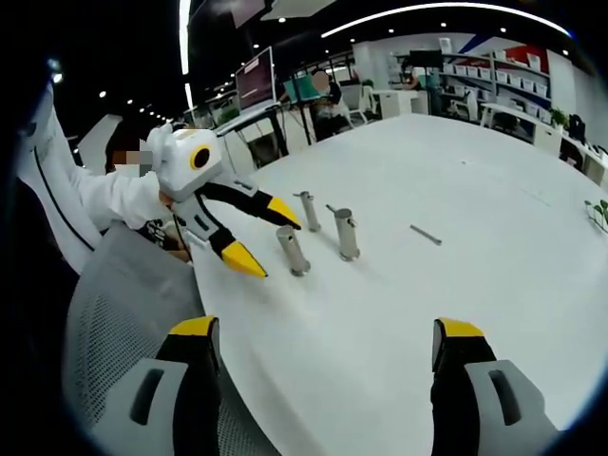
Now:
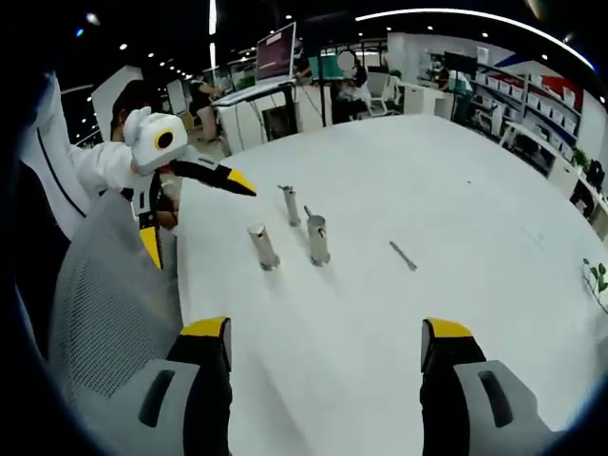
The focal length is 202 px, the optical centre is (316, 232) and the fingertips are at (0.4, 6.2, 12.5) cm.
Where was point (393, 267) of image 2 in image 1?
[419, 248]
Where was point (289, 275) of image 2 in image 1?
[323, 275]
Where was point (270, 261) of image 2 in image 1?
[300, 267]
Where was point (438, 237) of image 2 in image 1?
[451, 213]
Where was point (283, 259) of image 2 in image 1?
[314, 262]
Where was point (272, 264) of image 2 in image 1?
[303, 270]
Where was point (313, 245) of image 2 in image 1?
[342, 241]
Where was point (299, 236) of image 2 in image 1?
[323, 239]
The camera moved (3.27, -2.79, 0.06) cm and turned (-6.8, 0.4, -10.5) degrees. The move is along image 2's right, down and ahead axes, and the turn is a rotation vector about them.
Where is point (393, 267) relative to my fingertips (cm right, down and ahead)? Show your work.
Match in image 1: (419, 248)
Lens distortion: small
With the camera's turn undone = (419, 248) rotated by (6.8, -0.4, 10.5) degrees = (414, 242)
Disparity in y = 242 - 267 = -25 px
Pixels from centre = 242 - 232 = 10 px
Depth = (focal length * move down - pixels from centre * move ahead) / disparity = (202 * (-2.79) - 10 * 0.06) / (-25) = (-563.58 - 0.6) / (-25) = -564.18 / (-25) = 22.6 cm
Right of the camera: about 9.1 cm
Down from the camera: about 4.1 cm
From the fingertips = (right, down, depth) - fingertips = (9.1, 4.1, 22.6) - (0.4, 6.2, 12.5) = (8.7, -2.1, 10.1) cm
Would the fingertips close on that exact spot? no
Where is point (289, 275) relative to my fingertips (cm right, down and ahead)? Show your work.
Match in image 1: (323, 275)
Lens distortion: small
With the camera's turn undone = (323, 275) rotated by (6.8, -0.4, 10.5) degrees = (316, 251)
Disparity in x = 316 - 289 = 27 px
Pixels from centre = 316 - 316 = 0 px
Depth = (focal length * move right - pixels from centre * move ahead) / disparity = (202 * 3.27 - 0 * 0.06) / 27 = (660.54 - 0) / 27 = 660.54 / 27 = 24.5 cm
Right of the camera = (x - centre x) * depth / focal length = (289 - 316) * 24.5 / 202 = -3.3 cm
Down from the camera = (y - centre y) * depth / focal length = (275 - 232) * 24.5 / 202 = 5.2 cm
From the fingertips = (right, down, depth) - fingertips = (-3.3, 5.2, 24.5) - (0.4, 6.2, 12.5) = (-3.7, -1.0, 12.0) cm
Would the fingertips close on that exact spot? no
